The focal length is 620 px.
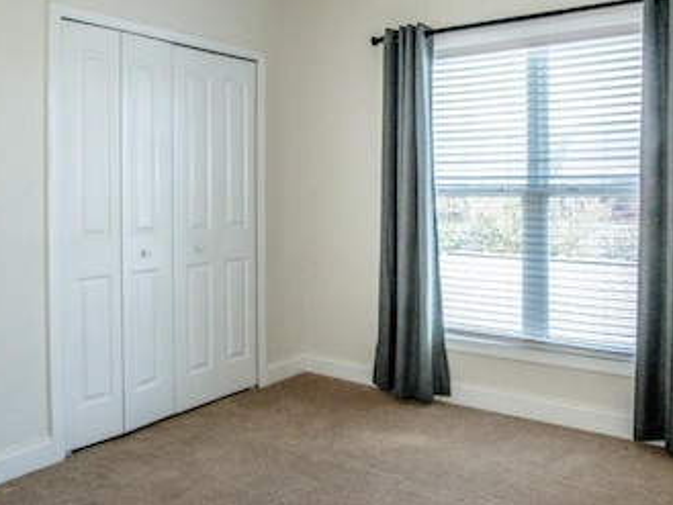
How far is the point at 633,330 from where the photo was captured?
299cm

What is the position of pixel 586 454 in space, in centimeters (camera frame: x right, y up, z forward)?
(118, -95, 289)

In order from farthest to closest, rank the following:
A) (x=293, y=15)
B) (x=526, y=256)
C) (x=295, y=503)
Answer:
(x=293, y=15), (x=526, y=256), (x=295, y=503)

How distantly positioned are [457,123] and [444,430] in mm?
1705

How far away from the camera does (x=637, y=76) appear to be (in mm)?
2844

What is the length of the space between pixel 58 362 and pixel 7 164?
37.1 inches

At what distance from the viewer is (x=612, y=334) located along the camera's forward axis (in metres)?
3.06

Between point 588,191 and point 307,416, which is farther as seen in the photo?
point 307,416

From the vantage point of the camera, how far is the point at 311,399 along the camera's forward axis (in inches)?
153

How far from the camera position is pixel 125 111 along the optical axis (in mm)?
3351

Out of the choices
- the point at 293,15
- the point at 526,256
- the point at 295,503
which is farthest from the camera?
the point at 293,15

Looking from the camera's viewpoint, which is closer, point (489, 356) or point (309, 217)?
point (489, 356)

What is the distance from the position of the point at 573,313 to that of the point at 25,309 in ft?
8.63

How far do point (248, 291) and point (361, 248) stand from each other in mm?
753

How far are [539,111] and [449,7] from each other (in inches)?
33.7

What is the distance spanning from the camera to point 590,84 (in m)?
3.00

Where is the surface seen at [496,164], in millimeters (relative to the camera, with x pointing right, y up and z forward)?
(911, 501, 3418)

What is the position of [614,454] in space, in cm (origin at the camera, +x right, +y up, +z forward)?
(131, -95, 286)

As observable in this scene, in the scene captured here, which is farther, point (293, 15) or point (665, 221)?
point (293, 15)

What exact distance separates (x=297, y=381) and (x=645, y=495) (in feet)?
7.65

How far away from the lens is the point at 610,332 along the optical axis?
10.1 ft

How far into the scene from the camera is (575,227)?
3.14 m

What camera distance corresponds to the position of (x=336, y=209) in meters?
4.14
